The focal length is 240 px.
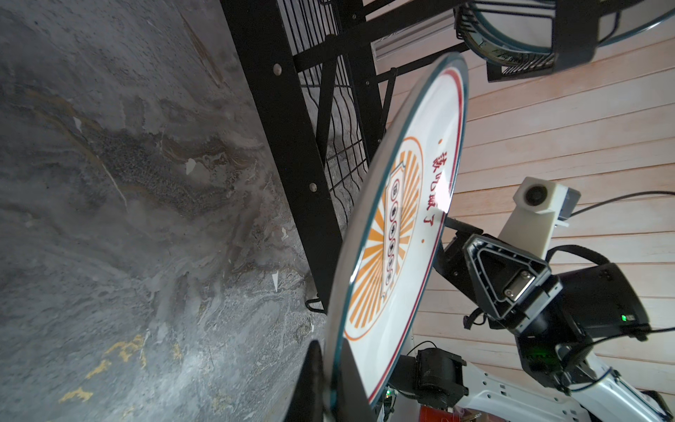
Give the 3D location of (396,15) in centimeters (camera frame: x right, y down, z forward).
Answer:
(4.2, -12.3, 15.3)

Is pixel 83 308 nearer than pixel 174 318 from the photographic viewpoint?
Yes

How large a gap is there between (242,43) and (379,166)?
19.3 centimetres

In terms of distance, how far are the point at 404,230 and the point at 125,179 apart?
7.10 inches

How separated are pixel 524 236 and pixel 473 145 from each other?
51.5 centimetres

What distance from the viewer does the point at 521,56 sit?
24.7 cm

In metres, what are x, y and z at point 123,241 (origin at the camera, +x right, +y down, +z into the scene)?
(-0.125, 0.013, 0.143)

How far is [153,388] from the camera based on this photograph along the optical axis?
15.0 cm

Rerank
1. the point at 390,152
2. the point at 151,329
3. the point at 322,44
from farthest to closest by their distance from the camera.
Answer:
the point at 322,44 → the point at 151,329 → the point at 390,152

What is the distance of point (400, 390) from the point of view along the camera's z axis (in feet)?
1.51

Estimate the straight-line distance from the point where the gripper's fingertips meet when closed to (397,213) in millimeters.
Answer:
84

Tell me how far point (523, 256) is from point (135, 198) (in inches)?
12.33

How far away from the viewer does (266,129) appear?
0.723 ft

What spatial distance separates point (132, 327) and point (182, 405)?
2.56 inches

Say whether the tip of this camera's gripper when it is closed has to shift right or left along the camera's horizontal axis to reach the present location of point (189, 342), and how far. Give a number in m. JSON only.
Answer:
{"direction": "left", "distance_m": 0.102}

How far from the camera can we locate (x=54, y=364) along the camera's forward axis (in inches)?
4.53

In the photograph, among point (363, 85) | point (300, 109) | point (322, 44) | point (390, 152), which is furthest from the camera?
point (363, 85)

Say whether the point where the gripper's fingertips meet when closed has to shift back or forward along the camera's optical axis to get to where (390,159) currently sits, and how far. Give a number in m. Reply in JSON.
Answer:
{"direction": "back", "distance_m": 0.017}

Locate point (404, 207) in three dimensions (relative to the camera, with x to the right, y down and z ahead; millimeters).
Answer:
(47, -6, 152)

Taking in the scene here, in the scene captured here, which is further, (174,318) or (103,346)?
(174,318)

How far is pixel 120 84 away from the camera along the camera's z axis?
148mm

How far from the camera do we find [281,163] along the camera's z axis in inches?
8.97

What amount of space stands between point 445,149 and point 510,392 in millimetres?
483

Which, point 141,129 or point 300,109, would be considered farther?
point 300,109

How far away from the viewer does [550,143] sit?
60.2 centimetres

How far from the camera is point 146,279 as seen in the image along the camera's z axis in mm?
151

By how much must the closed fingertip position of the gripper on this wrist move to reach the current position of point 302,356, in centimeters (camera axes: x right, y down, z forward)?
(-3.3, 10.3, 18.7)
